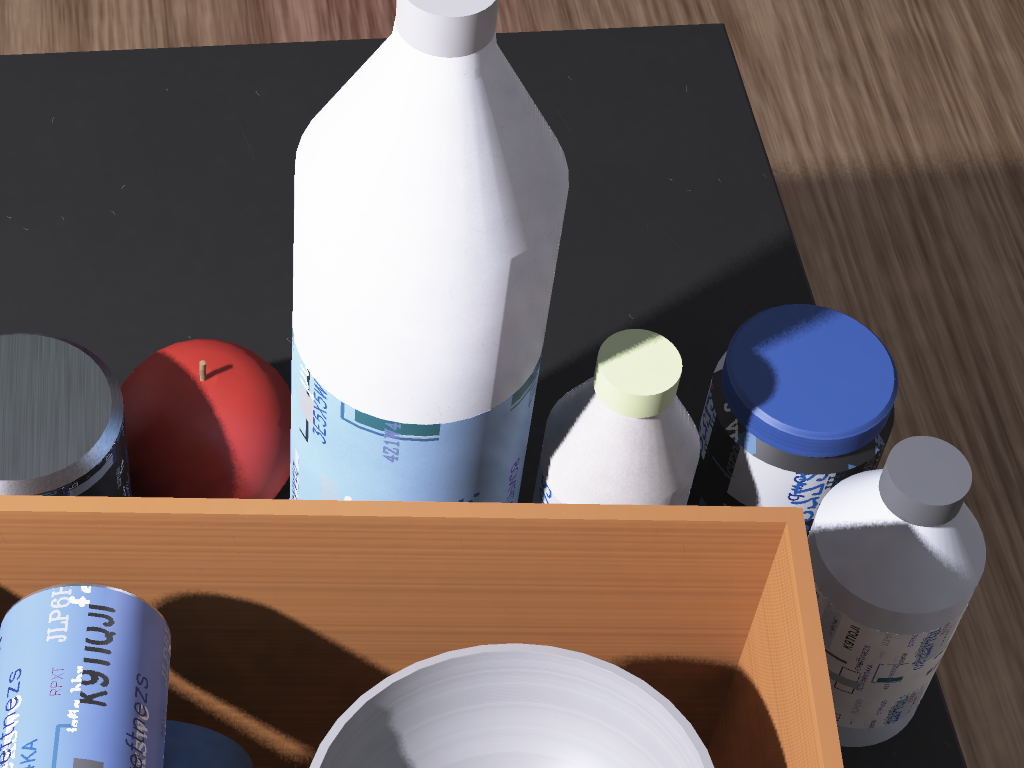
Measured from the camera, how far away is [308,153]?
66.0cm

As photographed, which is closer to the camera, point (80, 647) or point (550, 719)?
point (80, 647)

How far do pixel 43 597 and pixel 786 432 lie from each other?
0.285 meters

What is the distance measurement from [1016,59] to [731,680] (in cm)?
143.6

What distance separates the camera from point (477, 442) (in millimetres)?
723

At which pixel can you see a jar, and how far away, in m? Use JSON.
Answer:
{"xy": [794, 410], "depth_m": 0.781}

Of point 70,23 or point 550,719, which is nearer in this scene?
point 550,719

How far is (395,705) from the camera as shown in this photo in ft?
2.181

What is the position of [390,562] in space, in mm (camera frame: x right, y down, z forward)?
(-40, 58, 684)

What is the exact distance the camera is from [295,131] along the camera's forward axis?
3.282 ft

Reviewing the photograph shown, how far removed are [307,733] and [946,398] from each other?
111.4 cm

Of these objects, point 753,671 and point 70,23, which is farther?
point 70,23

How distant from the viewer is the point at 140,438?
0.811m

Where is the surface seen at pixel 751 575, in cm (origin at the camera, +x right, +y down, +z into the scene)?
(8.0, 6.4, 70.0)

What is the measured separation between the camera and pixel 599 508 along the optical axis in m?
0.672

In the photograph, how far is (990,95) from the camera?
79.73 inches

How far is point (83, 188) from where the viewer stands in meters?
0.965

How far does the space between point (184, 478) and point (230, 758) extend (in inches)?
6.33
